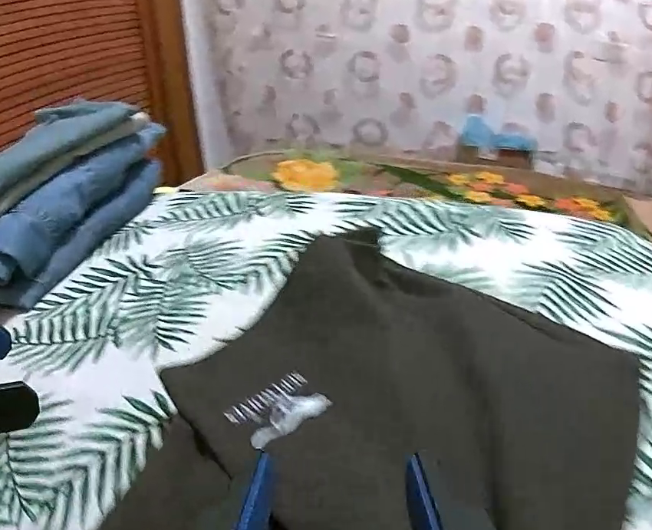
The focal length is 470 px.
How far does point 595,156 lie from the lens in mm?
1773

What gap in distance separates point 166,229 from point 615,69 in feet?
6.200

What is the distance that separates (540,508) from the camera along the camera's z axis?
166mm

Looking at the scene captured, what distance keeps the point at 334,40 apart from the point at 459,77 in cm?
56.4

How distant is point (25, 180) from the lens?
36.1 cm

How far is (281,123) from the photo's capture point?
227.2 centimetres

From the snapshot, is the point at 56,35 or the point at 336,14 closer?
the point at 56,35

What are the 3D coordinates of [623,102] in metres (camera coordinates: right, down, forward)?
(1.181, -0.716, 1.629)

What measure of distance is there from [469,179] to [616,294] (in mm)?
1055

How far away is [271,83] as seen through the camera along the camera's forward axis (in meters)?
2.186

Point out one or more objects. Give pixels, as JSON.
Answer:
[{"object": "dark pants", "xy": [419, 374]}]

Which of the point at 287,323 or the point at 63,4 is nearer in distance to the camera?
the point at 287,323

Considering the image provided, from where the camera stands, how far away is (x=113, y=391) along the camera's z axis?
267 millimetres

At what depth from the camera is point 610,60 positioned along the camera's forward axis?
158.5 centimetres

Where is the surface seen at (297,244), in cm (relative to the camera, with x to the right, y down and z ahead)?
(-2.5, -1.8, 41.7)

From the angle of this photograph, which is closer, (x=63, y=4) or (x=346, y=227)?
(x=346, y=227)

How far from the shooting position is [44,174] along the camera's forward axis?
37.7 centimetres

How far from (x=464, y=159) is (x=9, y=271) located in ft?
5.827
